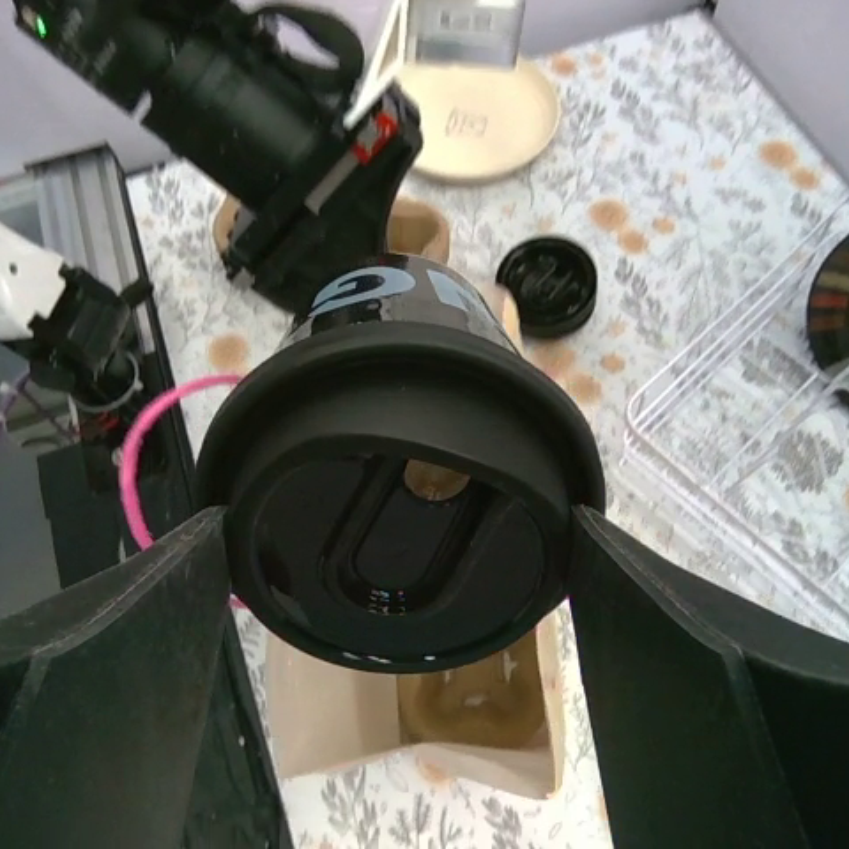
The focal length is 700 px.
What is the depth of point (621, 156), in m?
0.74
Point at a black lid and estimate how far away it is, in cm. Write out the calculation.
Location: (550, 275)
Edges: (529, 239), (574, 330)
Size in pixels = √((574 − 529)² + (330 − 239)²) = 102 px
Physical size ≈ 9.4 cm
Depth = focal length × physical size ÷ size in pixels = 700 × 9.4 ÷ 102 = 64.5 cm
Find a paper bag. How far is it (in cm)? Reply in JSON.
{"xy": [483, 720], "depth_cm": 49.5}
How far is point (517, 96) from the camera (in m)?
0.77
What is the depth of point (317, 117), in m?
0.27
